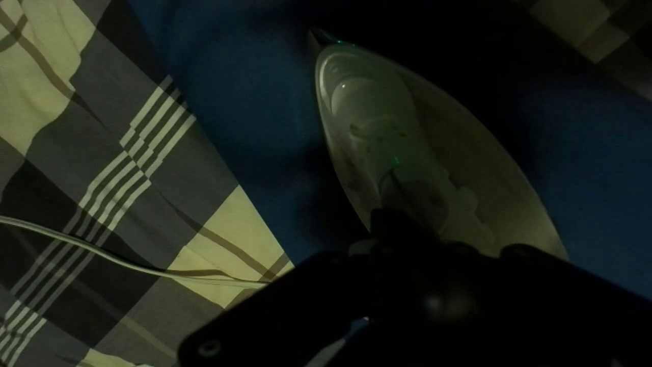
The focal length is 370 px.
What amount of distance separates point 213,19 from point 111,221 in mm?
209

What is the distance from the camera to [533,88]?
0.27 metres

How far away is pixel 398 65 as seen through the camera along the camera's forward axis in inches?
8.35

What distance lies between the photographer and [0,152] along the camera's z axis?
33.9cm

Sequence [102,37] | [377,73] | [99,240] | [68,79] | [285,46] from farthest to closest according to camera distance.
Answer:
[99,240] → [68,79] → [102,37] → [285,46] → [377,73]

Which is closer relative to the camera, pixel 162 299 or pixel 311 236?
pixel 311 236

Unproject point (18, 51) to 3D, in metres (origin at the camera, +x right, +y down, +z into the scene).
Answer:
(-0.265, -0.115, 0.320)

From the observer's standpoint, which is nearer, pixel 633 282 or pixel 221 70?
pixel 221 70

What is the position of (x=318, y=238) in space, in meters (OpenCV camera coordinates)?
(-0.009, 0.046, 0.326)

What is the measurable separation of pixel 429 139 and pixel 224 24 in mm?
166

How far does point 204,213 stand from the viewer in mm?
333

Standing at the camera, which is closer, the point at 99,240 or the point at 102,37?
the point at 102,37

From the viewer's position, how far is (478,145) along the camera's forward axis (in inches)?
8.90

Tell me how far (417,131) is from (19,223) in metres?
0.39

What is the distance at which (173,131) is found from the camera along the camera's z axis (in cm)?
30.7

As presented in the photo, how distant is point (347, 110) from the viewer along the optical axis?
7.59 inches

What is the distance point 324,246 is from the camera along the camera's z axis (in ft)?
1.08

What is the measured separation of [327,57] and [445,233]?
0.12m

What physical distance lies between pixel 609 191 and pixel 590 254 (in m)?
0.06

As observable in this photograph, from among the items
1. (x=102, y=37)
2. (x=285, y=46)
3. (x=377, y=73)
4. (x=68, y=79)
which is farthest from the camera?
(x=68, y=79)

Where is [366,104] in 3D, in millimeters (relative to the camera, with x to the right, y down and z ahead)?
(20, -41, 189)

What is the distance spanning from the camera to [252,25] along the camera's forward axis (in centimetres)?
26.6

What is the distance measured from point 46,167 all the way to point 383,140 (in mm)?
321
